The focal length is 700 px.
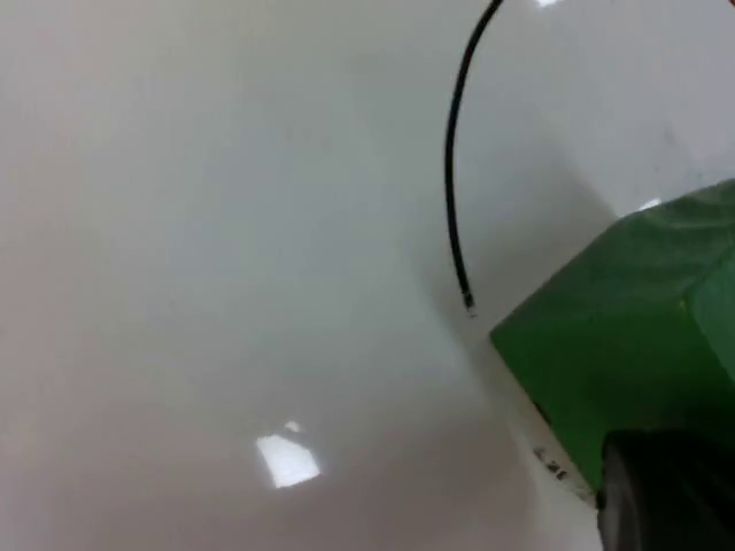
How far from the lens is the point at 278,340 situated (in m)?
0.134

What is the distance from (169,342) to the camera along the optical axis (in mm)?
126

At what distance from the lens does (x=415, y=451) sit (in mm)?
140

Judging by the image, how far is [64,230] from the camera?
0.402 ft

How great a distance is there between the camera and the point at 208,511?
123mm

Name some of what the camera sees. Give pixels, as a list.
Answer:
- green cube (626, 343)

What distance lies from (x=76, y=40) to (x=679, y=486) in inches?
4.88

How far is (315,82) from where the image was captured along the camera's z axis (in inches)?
5.77

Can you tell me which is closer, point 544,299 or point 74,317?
point 74,317

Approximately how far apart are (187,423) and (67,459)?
2.0 centimetres

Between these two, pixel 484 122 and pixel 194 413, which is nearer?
pixel 194 413

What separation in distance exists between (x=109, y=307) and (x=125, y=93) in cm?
4.0

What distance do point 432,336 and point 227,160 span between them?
5.4 cm

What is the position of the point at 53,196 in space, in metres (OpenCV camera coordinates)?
(-0.055, -0.016, 0.123)

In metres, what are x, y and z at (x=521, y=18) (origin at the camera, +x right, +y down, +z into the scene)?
(0.036, -0.065, 0.172)

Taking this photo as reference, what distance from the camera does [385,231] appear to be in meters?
0.147

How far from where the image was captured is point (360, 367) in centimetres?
13.9

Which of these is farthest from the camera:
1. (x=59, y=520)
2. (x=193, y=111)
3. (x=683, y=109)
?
(x=683, y=109)
